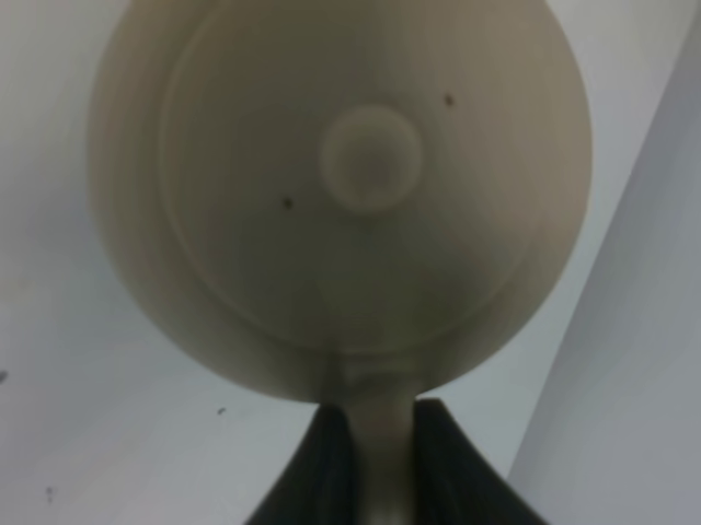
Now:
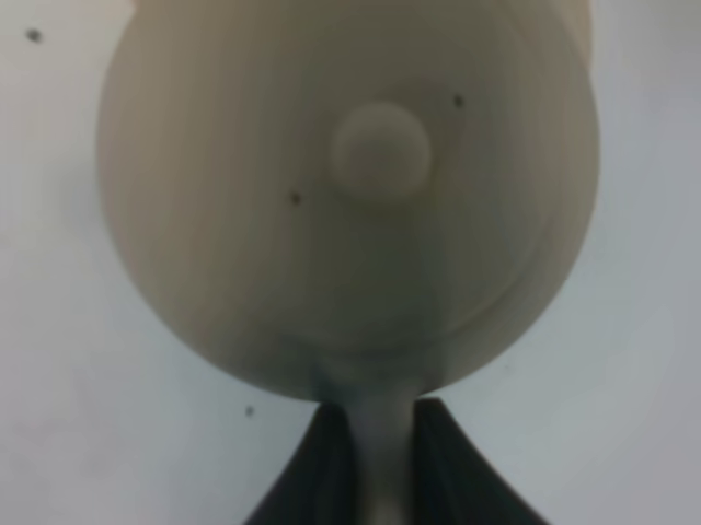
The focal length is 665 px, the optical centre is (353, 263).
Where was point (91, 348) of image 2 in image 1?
out of view
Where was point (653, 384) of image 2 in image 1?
[468, 391]
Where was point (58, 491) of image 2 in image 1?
out of view
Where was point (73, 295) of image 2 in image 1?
out of view
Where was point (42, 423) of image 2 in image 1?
out of view
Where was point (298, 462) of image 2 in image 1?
on the gripper
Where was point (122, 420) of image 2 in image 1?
out of view
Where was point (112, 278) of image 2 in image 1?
out of view
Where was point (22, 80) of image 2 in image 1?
out of view
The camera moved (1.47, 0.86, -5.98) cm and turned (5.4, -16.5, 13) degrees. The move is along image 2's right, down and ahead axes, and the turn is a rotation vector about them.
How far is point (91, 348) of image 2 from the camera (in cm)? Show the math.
Match in image 1: out of view, so can't triangulate
Estimated depth ≈ 24.6 cm
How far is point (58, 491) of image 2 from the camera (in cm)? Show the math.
Match in image 1: out of view, so can't triangulate
Estimated depth ≈ 25.9 cm
